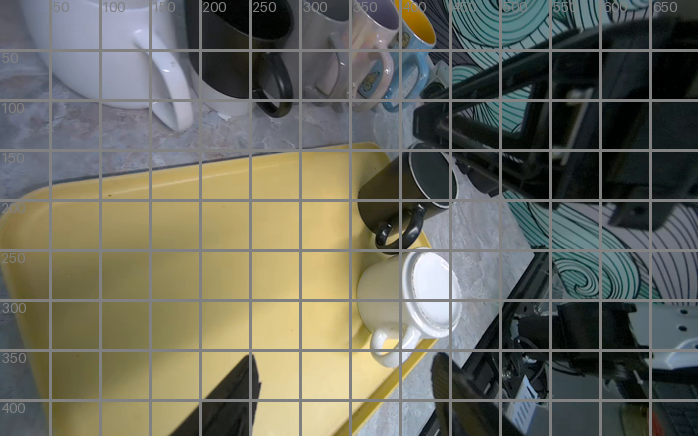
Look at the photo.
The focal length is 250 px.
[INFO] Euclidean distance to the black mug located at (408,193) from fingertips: 20 cm
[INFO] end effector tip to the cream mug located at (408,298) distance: 14 cm
